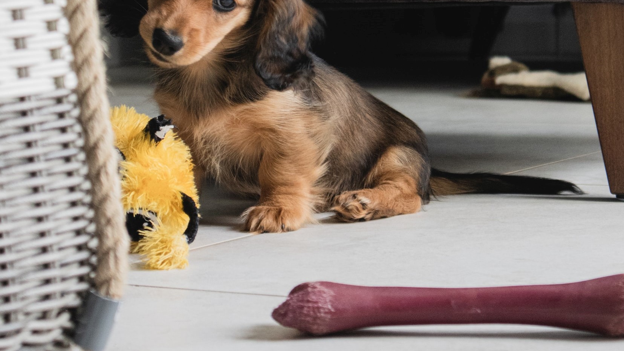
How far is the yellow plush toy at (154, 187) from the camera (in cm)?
182.4
